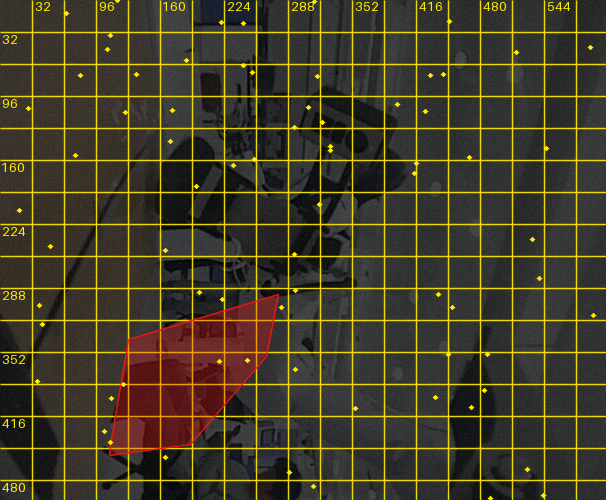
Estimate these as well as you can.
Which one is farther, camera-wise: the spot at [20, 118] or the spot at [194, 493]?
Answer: spot at [194, 493]
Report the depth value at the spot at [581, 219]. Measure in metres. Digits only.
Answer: 5.35
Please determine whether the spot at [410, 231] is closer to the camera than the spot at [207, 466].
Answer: No
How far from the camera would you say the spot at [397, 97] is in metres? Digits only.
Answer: 6.55
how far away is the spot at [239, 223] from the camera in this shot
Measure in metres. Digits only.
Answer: 0.36
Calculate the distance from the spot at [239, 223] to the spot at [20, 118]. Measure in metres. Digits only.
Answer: 0.22
